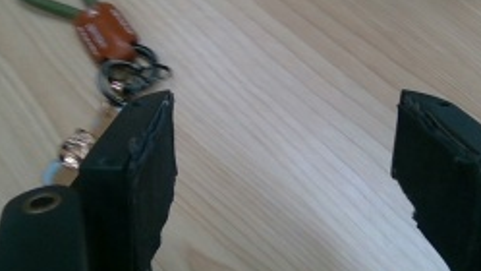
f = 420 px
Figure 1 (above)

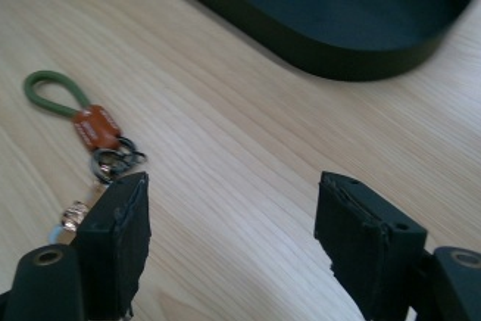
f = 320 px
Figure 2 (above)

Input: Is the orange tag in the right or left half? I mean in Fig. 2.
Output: left
